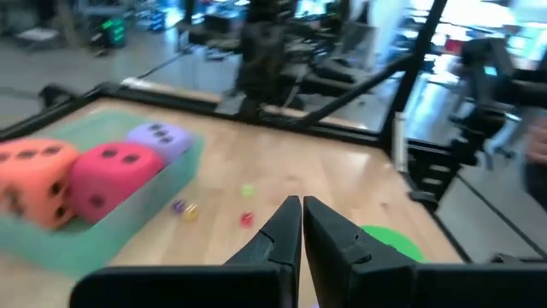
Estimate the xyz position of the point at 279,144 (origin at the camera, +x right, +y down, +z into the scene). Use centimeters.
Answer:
(1.0, -3.0, 63.9)

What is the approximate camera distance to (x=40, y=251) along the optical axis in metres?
0.27

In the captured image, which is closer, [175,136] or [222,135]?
[175,136]

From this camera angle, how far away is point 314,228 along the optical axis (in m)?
0.09

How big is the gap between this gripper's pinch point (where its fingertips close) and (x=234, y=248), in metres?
0.27

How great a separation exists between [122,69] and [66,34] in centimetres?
137.6

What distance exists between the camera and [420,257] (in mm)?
287

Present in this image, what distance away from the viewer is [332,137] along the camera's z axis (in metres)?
0.72

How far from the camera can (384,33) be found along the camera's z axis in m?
4.05

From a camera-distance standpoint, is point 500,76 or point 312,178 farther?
point 500,76

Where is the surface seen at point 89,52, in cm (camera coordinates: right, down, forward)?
(-271.6, -152.3, 399.4)

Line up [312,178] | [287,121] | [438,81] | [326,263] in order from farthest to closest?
[438,81] → [287,121] → [312,178] → [326,263]

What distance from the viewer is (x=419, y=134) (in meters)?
3.30

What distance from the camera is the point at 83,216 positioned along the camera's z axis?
328mm

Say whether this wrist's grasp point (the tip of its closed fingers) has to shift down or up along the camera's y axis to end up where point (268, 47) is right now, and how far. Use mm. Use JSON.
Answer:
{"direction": "up", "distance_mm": 184}

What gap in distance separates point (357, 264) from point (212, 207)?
14.56 inches

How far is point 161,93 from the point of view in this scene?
731 mm

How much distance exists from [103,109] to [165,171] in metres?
0.37

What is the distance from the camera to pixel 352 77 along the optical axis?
104.7 cm

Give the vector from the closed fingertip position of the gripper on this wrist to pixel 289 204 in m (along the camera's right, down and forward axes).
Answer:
(-0.005, -0.002, -0.012)

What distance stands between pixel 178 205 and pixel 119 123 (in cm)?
21.0

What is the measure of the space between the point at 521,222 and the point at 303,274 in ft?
8.91

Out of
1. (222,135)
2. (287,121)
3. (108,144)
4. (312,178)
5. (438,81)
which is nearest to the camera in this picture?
(108,144)

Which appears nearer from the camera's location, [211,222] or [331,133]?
[211,222]

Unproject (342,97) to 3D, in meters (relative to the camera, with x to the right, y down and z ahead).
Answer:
(0.163, -0.147, 0.677)

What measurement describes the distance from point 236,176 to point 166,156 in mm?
146

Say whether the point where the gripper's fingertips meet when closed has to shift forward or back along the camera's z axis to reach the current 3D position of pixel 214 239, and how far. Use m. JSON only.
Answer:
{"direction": "forward", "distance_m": 0.245}
